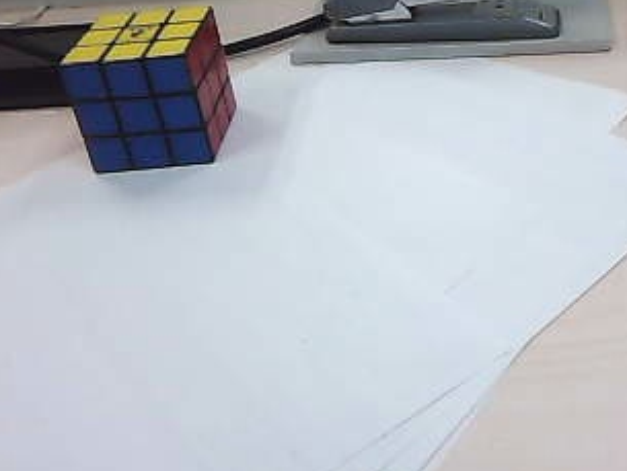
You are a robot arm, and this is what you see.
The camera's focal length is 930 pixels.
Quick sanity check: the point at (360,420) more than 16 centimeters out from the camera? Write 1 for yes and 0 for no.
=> 1
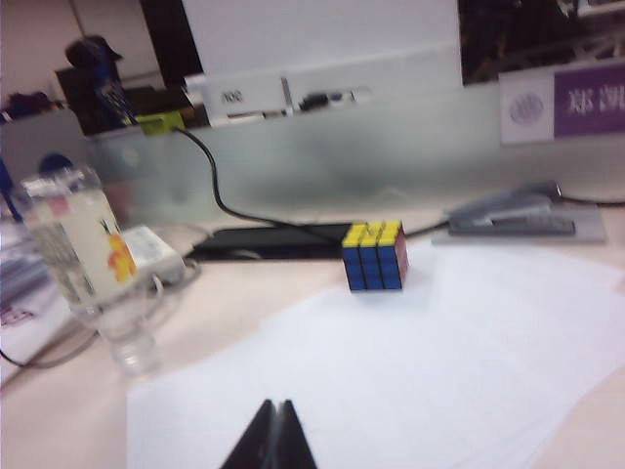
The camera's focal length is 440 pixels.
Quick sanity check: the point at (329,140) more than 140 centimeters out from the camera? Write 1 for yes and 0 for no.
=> 0
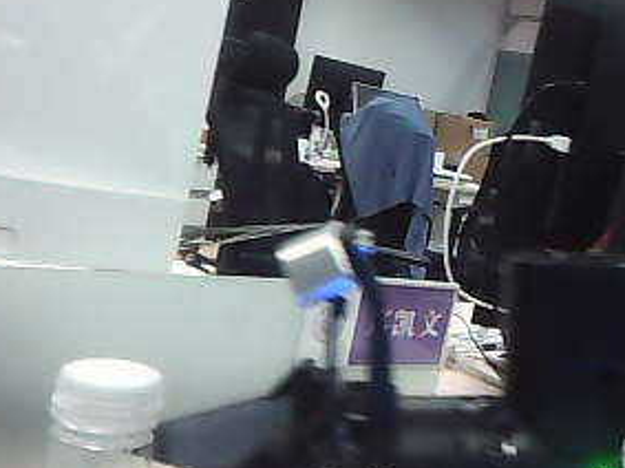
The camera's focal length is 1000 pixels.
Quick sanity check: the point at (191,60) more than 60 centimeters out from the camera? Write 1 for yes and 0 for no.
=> 1
